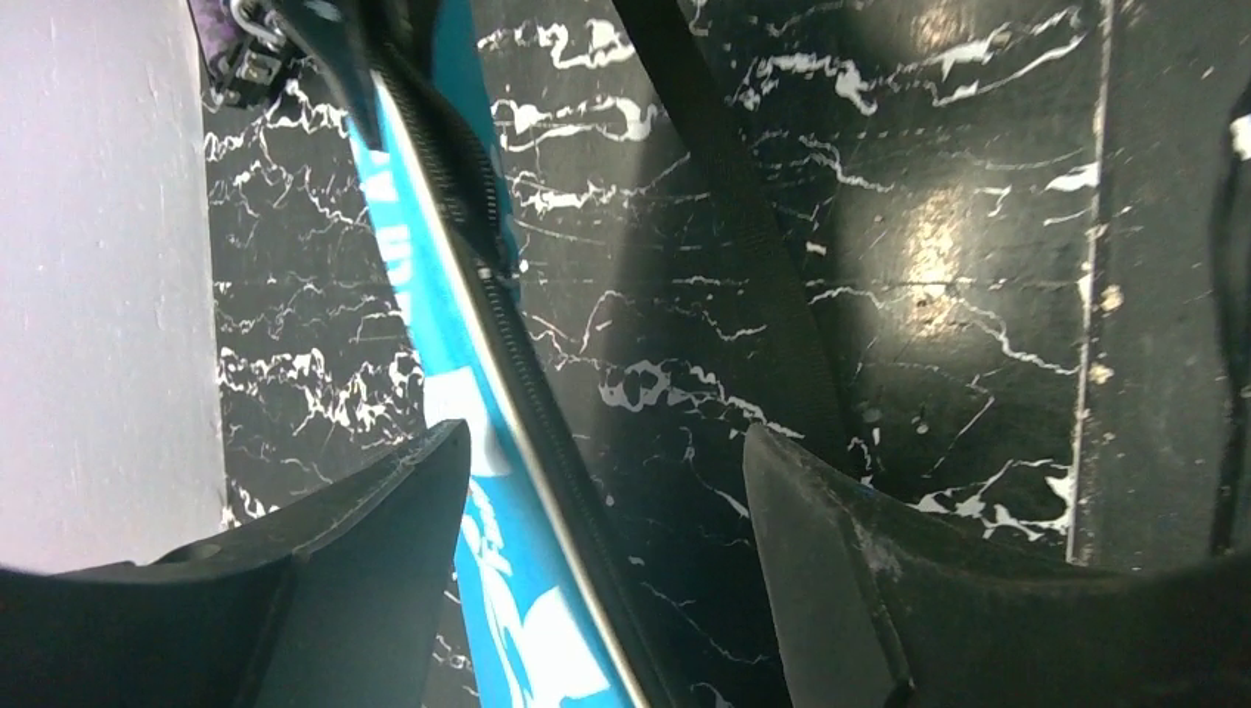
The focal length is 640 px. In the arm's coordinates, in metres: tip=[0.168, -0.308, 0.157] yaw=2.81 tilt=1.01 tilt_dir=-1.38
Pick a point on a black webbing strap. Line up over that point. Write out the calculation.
Black webbing strap: pixel (797, 401)
Spot straight below the gripper: (822, 390)
Offset right in the picture ≈ -0.011 m
Offset up in the picture ≈ -0.005 m
Picture right, in the arm's axes = (cos(yaw), sin(yaw)) = (cos(2.81), sin(2.81)) = (-0.946, 0.326)
Picture up, in the arm's axes = (-sin(yaw), cos(yaw)) = (-0.326, -0.946)
Move = offset right × picture right + offset up × picture up = -0.011 × (-0.946, 0.326) + (-0.005) × (-0.326, -0.946) = (0.012, 0.001) m
Target = tip + move = (0.168, -0.308) + (0.012, 0.001) = (0.180, -0.307) m
Length of the move = √(0.012² + 0.001²) = 0.012 m
Lined up already (within 0.02 m)? 0.012 < 0.02, so yes
